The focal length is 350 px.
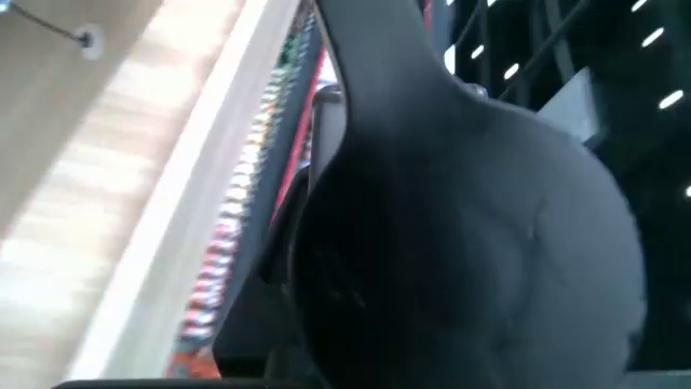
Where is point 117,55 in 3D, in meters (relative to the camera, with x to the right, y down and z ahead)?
(-0.413, -0.251, 0.638)

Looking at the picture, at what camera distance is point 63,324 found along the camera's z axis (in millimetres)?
455

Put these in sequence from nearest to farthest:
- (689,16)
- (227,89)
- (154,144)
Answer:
1. (689,16)
2. (227,89)
3. (154,144)

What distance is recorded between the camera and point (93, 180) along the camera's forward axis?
0.549 metres

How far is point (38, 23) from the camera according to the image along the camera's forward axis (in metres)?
0.463

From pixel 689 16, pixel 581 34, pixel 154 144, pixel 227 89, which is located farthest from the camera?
pixel 154 144

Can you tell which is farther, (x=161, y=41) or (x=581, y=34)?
(x=161, y=41)

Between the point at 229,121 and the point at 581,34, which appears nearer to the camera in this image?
the point at 581,34

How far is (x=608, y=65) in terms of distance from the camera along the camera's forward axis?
0.781 ft

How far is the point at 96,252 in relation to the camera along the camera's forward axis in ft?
1.649

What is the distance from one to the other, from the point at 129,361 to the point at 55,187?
35.3 centimetres

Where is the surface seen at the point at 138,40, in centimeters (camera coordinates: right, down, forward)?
(-40.3, -30.0, 68.8)

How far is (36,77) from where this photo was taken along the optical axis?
0.479 metres

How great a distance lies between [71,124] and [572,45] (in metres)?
0.683

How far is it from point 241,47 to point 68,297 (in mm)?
418

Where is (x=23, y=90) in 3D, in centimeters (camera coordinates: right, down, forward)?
(-42.6, -13.6, 46.4)

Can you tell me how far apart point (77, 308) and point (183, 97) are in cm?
38.3

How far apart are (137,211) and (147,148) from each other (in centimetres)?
11.6

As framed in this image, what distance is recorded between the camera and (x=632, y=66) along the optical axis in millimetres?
221

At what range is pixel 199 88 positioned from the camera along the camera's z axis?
26.08 inches

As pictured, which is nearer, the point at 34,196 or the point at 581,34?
the point at 581,34

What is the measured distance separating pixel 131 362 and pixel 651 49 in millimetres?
486

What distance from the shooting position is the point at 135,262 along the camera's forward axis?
13.65 inches
